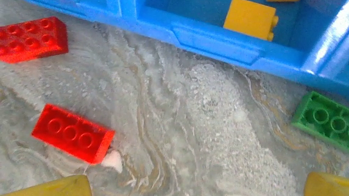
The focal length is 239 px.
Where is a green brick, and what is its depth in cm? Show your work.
Position in the image: (336, 123)
Edge pixels: (328, 141), (345, 106)
Size in the image = √((345 − 328)² + (141 − 106)²) = 39 px
Physical size ≈ 3.3 cm
Distance from the camera = focal length × physical size / size in the image = 239 × 3.3 / 39 = 20.2 cm
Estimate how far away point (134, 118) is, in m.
0.230
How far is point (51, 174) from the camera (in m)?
0.226
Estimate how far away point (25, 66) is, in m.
0.243
